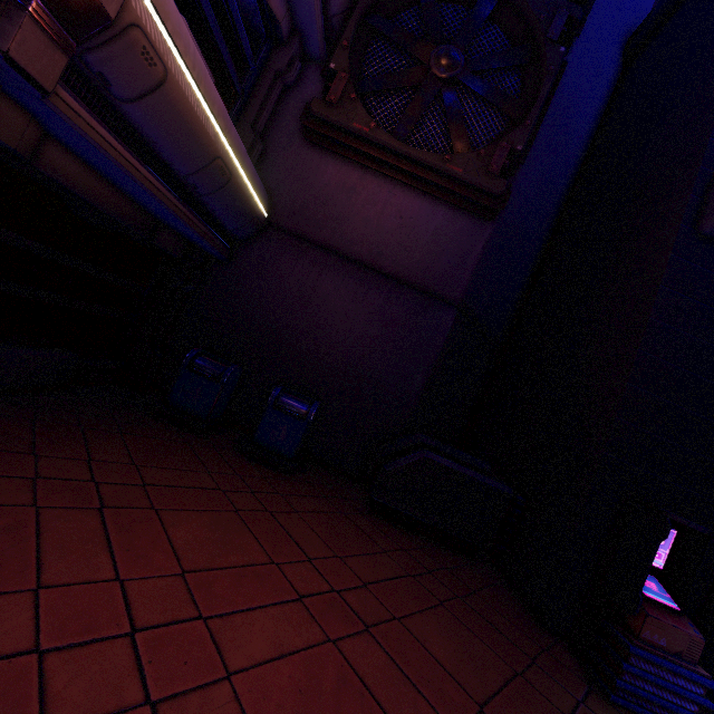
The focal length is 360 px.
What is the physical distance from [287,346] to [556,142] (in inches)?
312

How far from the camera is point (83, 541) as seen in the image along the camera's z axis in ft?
8.61

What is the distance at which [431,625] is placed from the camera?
3484 mm

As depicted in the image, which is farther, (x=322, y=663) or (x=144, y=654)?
(x=322, y=663)

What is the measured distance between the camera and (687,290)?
5.05 meters

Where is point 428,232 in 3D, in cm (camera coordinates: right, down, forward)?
(151, -260, 747)

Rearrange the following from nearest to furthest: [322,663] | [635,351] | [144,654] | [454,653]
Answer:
1. [144,654]
2. [322,663]
3. [454,653]
4. [635,351]

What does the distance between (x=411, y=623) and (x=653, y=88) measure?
11189 millimetres

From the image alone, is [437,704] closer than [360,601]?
Yes

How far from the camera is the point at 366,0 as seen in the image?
670 cm

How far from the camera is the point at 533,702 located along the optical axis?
10.0 feet

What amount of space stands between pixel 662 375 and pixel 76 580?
6619mm

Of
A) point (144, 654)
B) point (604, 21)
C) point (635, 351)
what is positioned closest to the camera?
point (144, 654)

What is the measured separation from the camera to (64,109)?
10.3ft

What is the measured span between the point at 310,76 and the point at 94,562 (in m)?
9.04

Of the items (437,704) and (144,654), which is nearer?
(144,654)

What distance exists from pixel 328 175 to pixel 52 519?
23.5ft

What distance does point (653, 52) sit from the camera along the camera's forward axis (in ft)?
28.2

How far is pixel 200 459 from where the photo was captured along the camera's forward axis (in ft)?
16.1

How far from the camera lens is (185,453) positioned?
4.88 m

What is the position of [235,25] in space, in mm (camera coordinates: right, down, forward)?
(-1999, -5480, 5895)

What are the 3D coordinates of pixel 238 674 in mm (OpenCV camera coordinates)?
(-716, 1914, 2152)

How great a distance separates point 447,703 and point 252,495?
2853 mm
